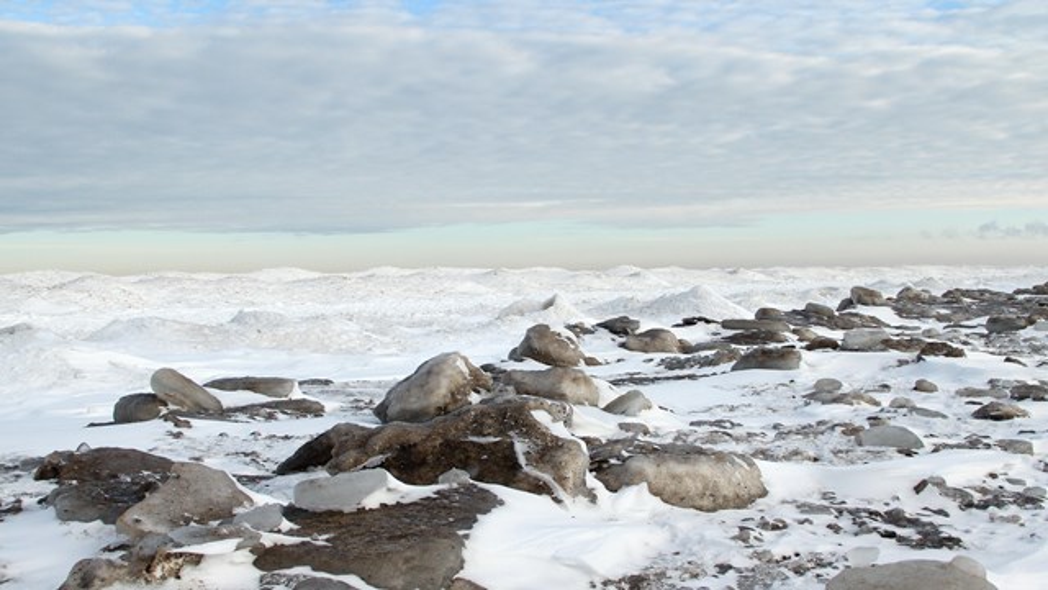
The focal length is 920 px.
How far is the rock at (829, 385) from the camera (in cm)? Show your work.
Edge pixels: (812, 385), (843, 385)
Physical size ~ 32.7 cm
Size in pixels = 843 - 812 = 31 px
Distance from the camera = focal length * physical size / size in pixels = 920 * 32.7 / 31 = 970.5 cm
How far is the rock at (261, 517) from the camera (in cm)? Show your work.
Edge pixels: (232, 519), (283, 517)
Physical size ~ 23.7 cm
Size in pixels = sqrt((283 - 232)**2 + (519 - 517)**2) = 51 px
Distance from the camera = focal length * physical size / size in pixels = 920 * 23.7 / 51 = 427.5 cm
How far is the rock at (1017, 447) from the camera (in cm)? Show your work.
Edge pixels: (996, 444), (1033, 448)
Physical size ~ 26.4 cm
Size in pixels = sqrt((1033 - 996)**2 + (448 - 444)**2) = 37 px
Distance from the camera = focal length * physical size / size in pixels = 920 * 26.4 / 37 = 656.4 cm
